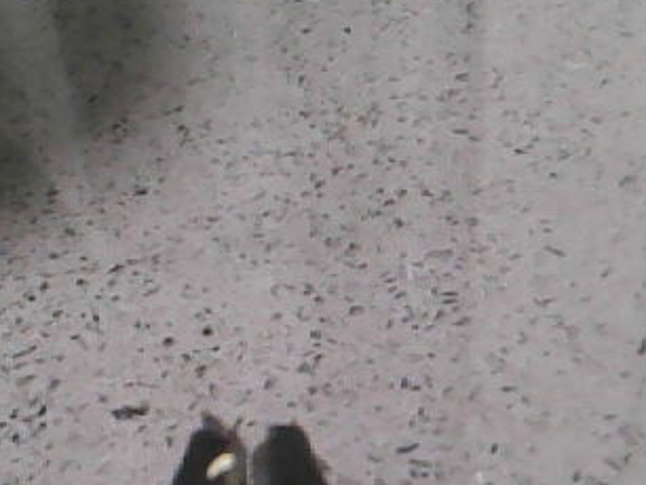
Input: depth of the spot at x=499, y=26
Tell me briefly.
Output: The spot at x=499, y=26 sits 282 mm from the camera.
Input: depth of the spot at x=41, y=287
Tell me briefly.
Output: The spot at x=41, y=287 sits 207 mm from the camera.
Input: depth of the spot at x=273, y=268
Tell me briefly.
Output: The spot at x=273, y=268 sits 209 mm from the camera.
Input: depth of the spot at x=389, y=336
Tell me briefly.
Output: The spot at x=389, y=336 sits 193 mm from the camera.
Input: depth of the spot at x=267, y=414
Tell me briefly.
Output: The spot at x=267, y=414 sits 179 mm from the camera.
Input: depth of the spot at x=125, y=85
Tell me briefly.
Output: The spot at x=125, y=85 sits 268 mm from the camera.
